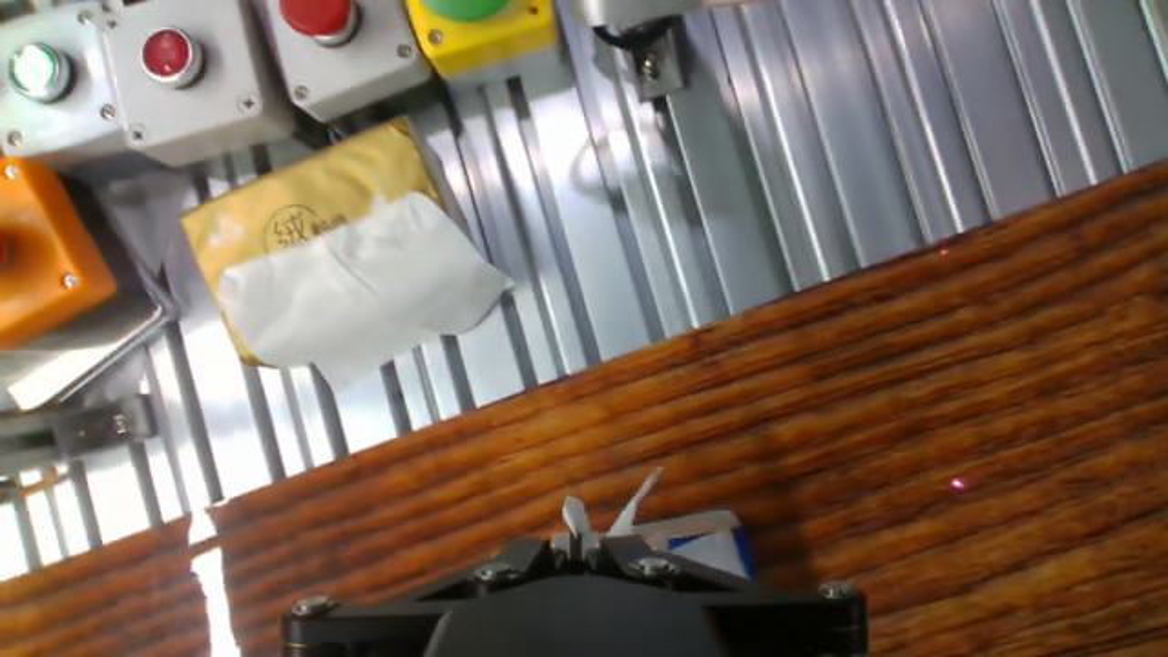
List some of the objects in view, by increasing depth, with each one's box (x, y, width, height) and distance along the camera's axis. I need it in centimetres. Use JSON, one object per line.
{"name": "orange box", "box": [0, 157, 117, 193], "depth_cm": 42.1}
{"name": "white tissue", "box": [217, 193, 294, 198], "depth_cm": 43.5}
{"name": "metal bracket", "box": [0, 396, 157, 78], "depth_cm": 44.2}
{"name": "metal bracket", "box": [622, 27, 64, 75], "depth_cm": 47.9}

